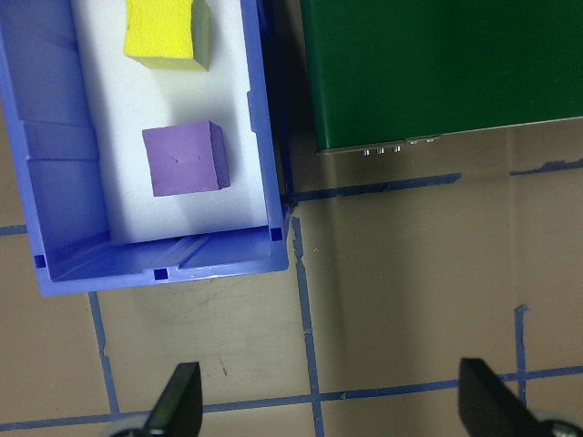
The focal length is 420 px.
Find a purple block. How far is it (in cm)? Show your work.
Position in the image: (187, 158)
Edge pixels: (149, 164), (224, 153)
Span in pixels = sqrt((224 - 149)^2 + (164 - 153)^2) = 76 px
Real span ≈ 6.9 cm
Distance = focal length * real span / span in pixels = 420 * 6.9 / 76 = 38.1 cm
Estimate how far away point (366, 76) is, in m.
0.373
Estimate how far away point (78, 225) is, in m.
0.384
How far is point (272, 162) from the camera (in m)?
0.321
